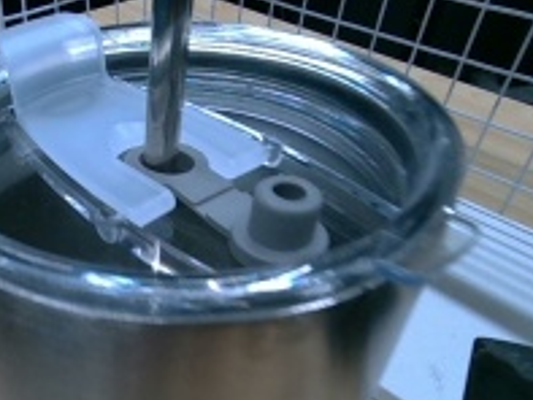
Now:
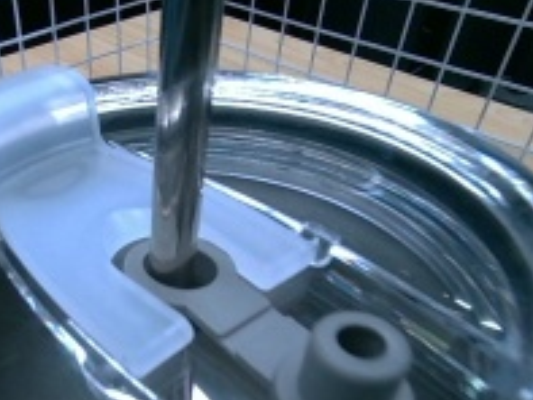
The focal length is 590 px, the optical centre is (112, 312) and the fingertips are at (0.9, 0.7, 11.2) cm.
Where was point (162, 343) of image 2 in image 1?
[154, 205]
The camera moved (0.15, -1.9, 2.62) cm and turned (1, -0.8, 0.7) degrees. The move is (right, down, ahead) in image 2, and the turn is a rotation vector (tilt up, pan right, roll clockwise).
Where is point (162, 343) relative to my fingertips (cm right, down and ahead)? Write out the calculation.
Same point in image 1: (154, 205)
Lens distortion: small
Corrected for the turn = (154, 205) rotated by (-1, 0.8, -0.7) degrees = (161, 215)
Disparity in y = 215 - 343 = -128 px
Pixels from centre = 215 - 312 = -97 px
Depth = (focal length · move down - pixels from centre · move ahead) / disparity = (590 · (-1.9) - (-97) · 2.62) / (-128) = (-1121 - (-254.14)) / (-128) = -866.86 / (-128) = 6.8 cm
Right of the camera = (x - centre x) · depth / focal length = (162 - 112) · 6.8 / 590 = 0.6 cm
Down from the camera = (y - centre y) · depth / focal length = (343 - 312) · 6.8 / 590 = 0.4 cm
Offset = (right, down, depth) - fingertips = (0.6, 0.4, 6.8) - (0.9, 0.7, 11.2) = (-0.3, -0.3, -4.4) cm
Between the fingers? maybe
